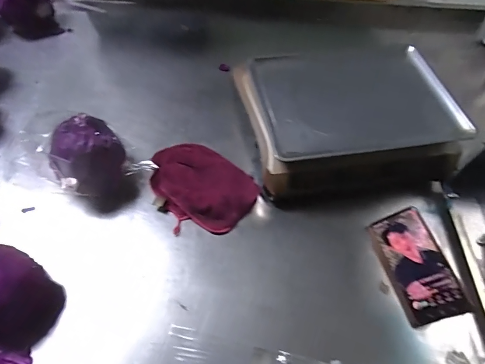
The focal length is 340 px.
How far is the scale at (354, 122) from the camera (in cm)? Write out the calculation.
Edge pixels: (255, 139), (465, 113)
True span across the view ~ 38.3 cm
Span in the image = sqrt((465 - 255)**2 + (139 - 113)**2) = 212 px
Distance from the camera = focal length * true span / span in the image = 340 * 38.3 / 212 = 61.4 cm
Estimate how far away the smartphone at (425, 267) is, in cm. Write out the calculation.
Edge pixels: (392, 213), (443, 319)
True span across the view ~ 17.7 cm
Span in the image = sqrt((443 - 392)**2 + (319 - 213)**2) = 118 px
Distance from the camera = focal length * true span / span in the image = 340 * 17.7 / 118 = 51.0 cm
